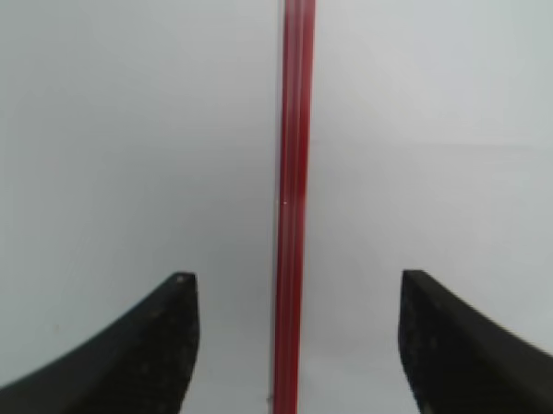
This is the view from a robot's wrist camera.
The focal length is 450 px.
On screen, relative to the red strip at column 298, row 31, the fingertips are lower.
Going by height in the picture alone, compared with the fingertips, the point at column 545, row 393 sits lower.
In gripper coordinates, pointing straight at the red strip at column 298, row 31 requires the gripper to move up.
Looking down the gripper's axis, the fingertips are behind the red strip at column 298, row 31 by 6.3 cm.
